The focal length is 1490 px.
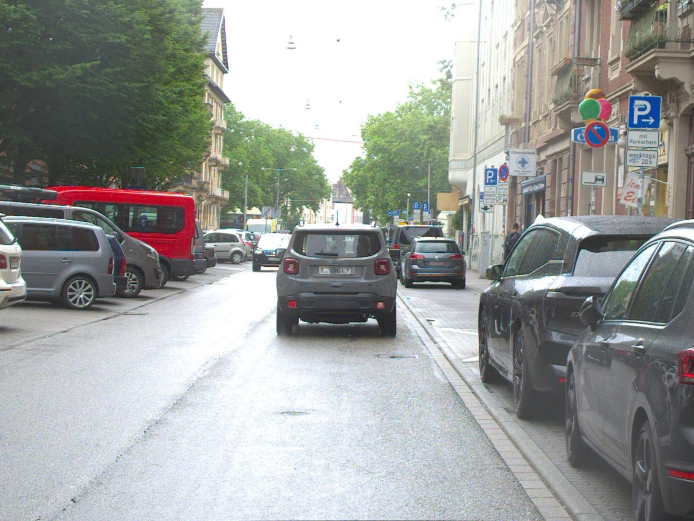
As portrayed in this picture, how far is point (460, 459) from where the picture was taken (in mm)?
9984

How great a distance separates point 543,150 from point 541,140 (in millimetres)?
2275

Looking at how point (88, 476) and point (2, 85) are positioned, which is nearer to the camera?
point (88, 476)

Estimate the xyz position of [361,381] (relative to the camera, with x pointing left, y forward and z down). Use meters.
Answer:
(-0.15, 15.03, 1.22)

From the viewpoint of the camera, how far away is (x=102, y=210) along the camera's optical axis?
3253 centimetres

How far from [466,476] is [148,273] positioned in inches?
957

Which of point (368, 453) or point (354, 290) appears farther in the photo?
point (354, 290)

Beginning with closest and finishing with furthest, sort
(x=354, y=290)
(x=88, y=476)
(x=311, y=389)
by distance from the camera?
1. (x=88, y=476)
2. (x=311, y=389)
3. (x=354, y=290)

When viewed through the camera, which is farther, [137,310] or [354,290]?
[137,310]

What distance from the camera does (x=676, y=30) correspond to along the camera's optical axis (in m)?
26.4

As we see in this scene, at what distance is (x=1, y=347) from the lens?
18448 millimetres

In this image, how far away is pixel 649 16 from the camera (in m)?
25.9

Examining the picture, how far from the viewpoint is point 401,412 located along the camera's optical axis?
41.4 feet

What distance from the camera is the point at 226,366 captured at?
54.9ft

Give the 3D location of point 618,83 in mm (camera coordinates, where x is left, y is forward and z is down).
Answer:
(-5955, 32538, -3853)

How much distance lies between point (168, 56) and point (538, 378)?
32.8 metres

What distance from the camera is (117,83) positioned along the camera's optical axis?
40.9 meters

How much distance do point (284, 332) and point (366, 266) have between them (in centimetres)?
196

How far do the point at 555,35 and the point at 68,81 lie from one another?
14.4 meters

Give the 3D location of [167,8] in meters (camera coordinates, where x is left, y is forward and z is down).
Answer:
(5.23, 43.24, -7.26)

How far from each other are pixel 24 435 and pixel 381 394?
13.7 feet

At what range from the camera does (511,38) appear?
5906 centimetres

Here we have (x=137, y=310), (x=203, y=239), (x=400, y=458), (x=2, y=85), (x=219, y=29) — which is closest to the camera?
(x=400, y=458)
